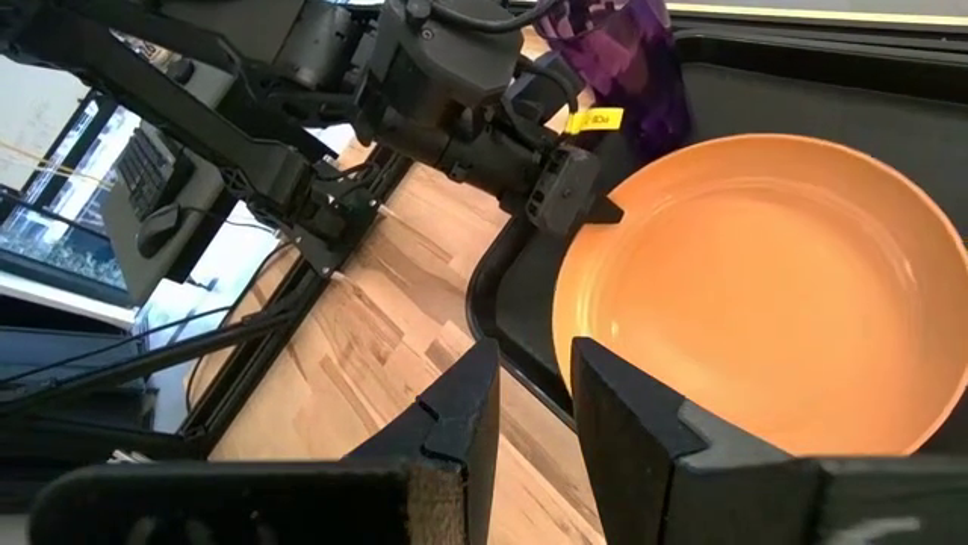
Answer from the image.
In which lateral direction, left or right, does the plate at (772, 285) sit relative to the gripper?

The plate at (772, 285) is positioned to the gripper's right.

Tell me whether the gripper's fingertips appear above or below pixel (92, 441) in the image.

The gripper's fingertips appear above pixel (92, 441) in the image.

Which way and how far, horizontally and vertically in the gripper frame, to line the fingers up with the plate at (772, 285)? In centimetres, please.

To center the plate at (772, 285) on the tool axis, the gripper moves 18.9 cm right and 7.5 cm down.

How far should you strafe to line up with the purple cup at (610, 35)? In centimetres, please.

To line the gripper up with the purple cup at (610, 35), it needs to move 6.9 cm right.

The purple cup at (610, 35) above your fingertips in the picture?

Yes.

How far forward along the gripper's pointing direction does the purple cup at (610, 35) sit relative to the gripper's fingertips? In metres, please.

The along-axis distance from the fingertips to the purple cup at (610, 35) works out to 0.276 m.

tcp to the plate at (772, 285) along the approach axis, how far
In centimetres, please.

The fingertips would draw even with the plate at (772, 285) after a forward move of 23.0 cm.

